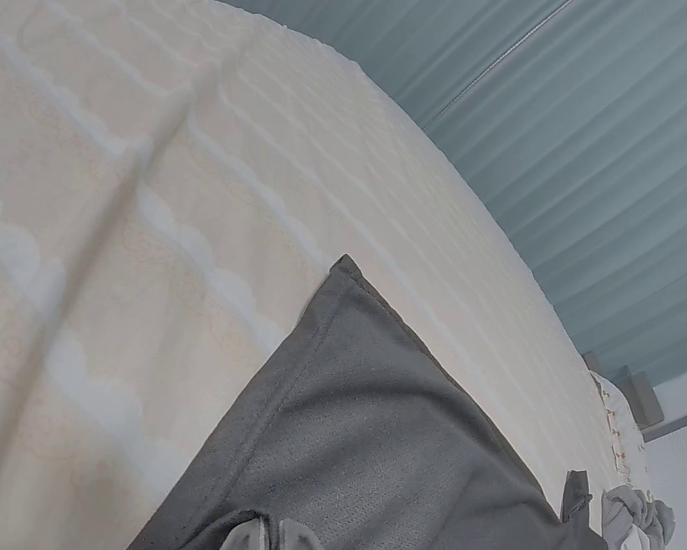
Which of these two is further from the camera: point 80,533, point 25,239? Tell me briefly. Point 25,239.
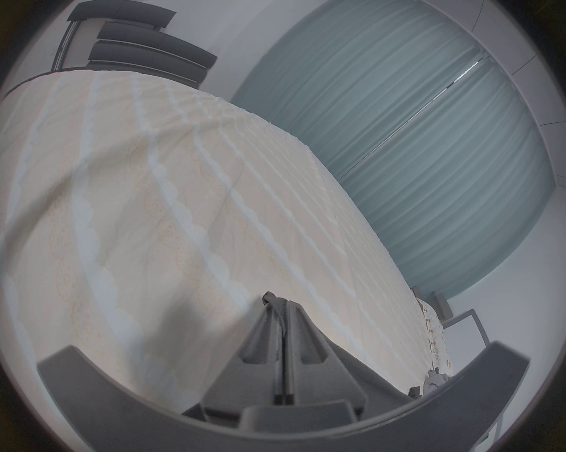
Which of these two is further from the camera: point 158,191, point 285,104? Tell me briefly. Point 285,104.
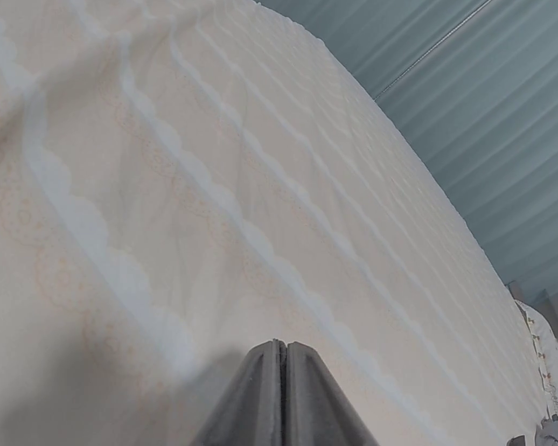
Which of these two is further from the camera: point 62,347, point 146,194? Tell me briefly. Point 146,194.
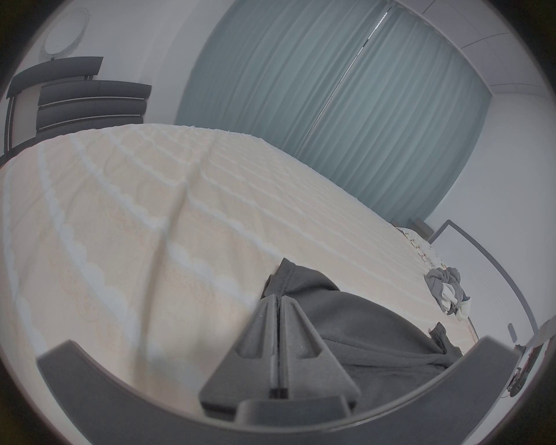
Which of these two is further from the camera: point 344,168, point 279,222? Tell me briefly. Point 344,168.
